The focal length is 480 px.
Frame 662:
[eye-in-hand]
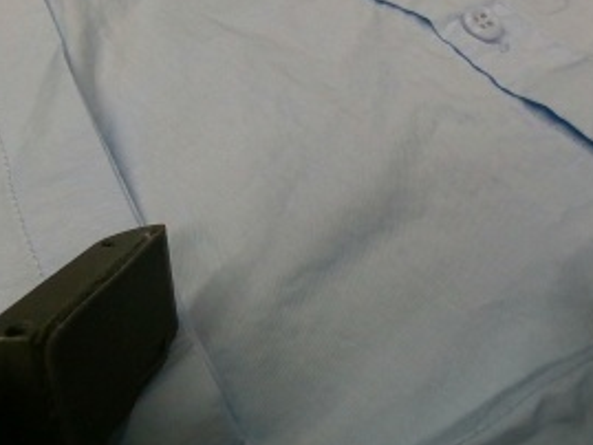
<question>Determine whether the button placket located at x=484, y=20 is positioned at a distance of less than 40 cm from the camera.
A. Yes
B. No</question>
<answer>A</answer>
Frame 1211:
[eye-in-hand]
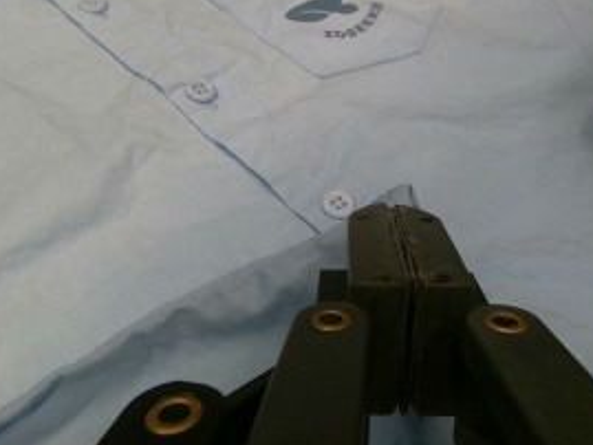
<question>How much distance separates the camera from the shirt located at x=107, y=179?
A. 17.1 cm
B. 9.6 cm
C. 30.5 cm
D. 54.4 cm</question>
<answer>A</answer>
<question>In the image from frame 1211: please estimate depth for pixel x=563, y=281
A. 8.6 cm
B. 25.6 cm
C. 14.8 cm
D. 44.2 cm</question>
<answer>C</answer>
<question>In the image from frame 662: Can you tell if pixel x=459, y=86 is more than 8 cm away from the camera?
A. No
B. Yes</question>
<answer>B</answer>
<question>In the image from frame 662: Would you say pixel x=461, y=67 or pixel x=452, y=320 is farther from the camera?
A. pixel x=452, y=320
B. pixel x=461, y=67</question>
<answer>B</answer>
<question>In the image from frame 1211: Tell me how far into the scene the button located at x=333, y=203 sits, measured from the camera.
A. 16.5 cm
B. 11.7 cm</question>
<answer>A</answer>
